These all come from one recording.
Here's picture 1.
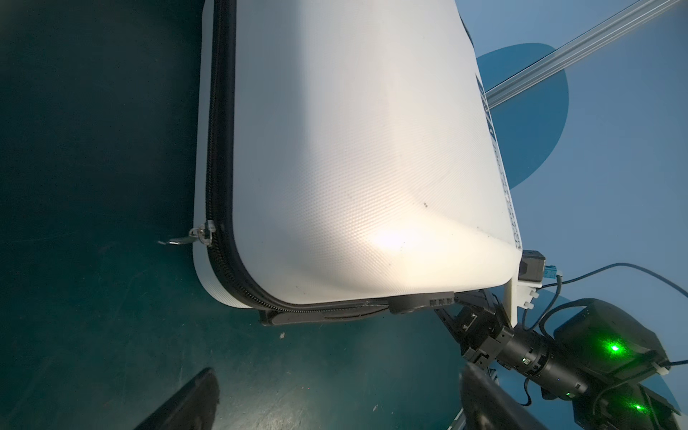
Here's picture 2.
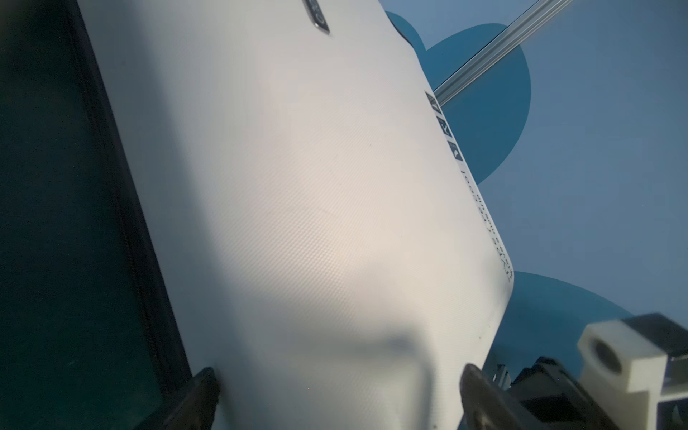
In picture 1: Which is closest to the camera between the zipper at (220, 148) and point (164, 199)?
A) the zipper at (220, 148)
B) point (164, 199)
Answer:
A) the zipper at (220, 148)
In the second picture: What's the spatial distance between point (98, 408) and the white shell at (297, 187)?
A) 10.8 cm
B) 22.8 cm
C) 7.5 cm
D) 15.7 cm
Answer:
B) 22.8 cm
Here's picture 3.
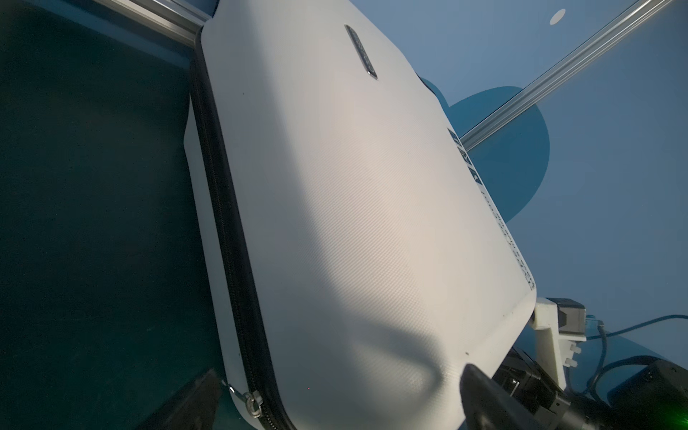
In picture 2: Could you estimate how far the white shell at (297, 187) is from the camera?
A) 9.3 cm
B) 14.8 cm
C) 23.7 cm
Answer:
A) 9.3 cm
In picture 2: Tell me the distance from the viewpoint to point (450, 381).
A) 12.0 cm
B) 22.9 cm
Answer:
A) 12.0 cm
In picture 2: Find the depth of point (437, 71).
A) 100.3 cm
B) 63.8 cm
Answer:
B) 63.8 cm
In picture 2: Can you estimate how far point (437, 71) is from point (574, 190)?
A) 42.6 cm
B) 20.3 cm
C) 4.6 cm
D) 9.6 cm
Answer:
A) 42.6 cm
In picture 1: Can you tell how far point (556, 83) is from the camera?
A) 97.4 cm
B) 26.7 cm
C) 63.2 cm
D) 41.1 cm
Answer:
C) 63.2 cm
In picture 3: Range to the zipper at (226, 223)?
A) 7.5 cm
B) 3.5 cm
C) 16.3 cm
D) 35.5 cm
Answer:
C) 16.3 cm
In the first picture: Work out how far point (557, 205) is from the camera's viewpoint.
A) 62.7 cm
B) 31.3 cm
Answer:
A) 62.7 cm
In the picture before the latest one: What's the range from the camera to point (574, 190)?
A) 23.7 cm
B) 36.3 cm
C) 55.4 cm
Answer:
C) 55.4 cm
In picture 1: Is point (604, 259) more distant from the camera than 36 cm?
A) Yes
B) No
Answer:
A) Yes
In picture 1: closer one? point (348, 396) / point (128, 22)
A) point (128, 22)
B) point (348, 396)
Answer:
A) point (128, 22)
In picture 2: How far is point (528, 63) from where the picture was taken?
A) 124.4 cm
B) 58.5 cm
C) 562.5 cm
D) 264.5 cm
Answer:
B) 58.5 cm
